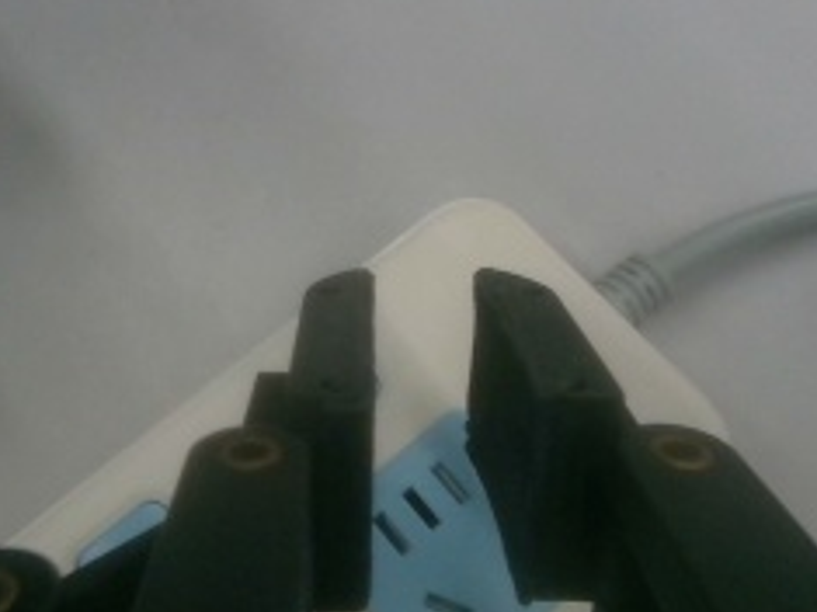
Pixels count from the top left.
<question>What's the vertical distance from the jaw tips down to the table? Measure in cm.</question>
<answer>roughly 5.6 centimeters</answer>
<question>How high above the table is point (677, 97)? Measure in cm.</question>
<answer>roughly 0.0 centimeters</answer>
